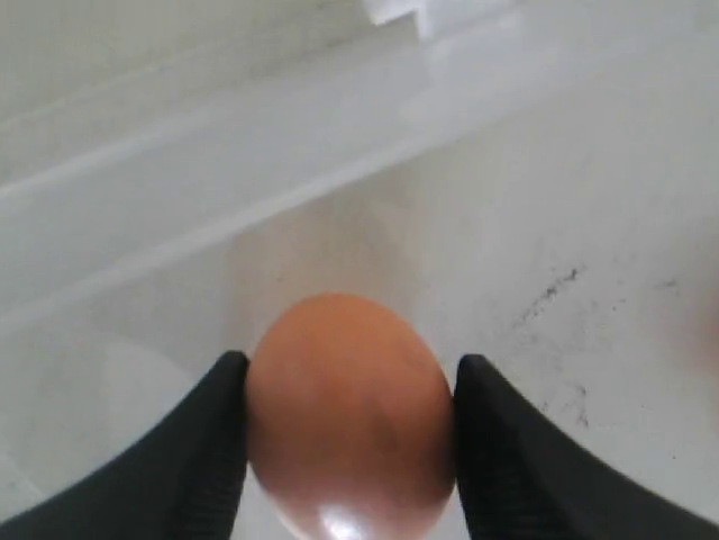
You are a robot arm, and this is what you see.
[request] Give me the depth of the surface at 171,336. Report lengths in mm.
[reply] The camera is 127 millimeters from the surface at 171,336.
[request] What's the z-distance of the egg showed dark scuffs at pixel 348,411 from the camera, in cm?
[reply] About 10.4 centimeters from the camera.
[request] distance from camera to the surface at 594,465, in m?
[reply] It's about 0.078 meters away.
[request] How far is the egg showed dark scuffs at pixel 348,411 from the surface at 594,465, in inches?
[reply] The distance is about 1.7 inches.
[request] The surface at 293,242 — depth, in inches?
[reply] Roughly 5.0 inches.
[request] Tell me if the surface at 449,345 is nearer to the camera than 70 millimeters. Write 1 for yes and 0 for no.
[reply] 0
